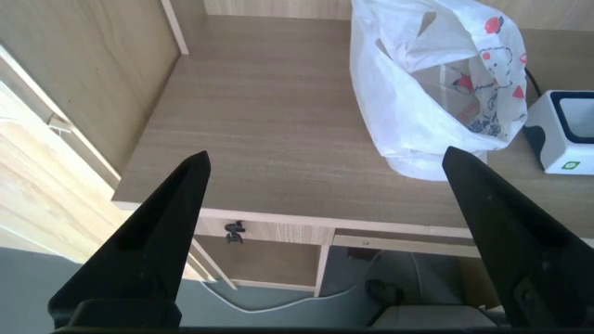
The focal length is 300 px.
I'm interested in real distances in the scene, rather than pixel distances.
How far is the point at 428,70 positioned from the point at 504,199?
20.68 inches

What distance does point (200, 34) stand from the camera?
2.092ft

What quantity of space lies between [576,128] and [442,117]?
239 millimetres

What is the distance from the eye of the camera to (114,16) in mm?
429

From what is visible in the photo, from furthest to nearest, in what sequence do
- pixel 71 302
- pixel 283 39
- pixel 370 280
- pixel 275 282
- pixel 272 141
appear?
pixel 370 280
pixel 275 282
pixel 283 39
pixel 272 141
pixel 71 302

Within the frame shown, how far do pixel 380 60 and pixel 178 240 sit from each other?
1.070ft

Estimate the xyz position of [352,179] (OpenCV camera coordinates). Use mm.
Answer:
(83, 6, 445)

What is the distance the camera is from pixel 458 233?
408 mm

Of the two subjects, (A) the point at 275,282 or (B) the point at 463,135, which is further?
(A) the point at 275,282

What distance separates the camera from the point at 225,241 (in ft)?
2.828

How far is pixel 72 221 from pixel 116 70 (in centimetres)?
38.4

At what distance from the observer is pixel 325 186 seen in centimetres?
43.7

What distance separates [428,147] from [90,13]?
0.456 metres

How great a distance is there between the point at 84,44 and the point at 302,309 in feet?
3.004

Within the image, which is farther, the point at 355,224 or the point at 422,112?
the point at 355,224

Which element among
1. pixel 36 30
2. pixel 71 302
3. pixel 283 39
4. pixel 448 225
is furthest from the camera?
pixel 283 39

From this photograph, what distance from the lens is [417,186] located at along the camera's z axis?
1.438ft

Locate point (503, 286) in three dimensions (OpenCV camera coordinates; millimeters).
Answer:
(62, 32, 90)

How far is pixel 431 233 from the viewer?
41.9 centimetres

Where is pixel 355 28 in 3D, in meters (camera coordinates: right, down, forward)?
(0.079, -0.190, 0.393)

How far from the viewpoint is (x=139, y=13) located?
1.563 ft

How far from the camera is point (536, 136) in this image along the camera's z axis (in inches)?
18.10

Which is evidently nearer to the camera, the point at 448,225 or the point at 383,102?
the point at 383,102
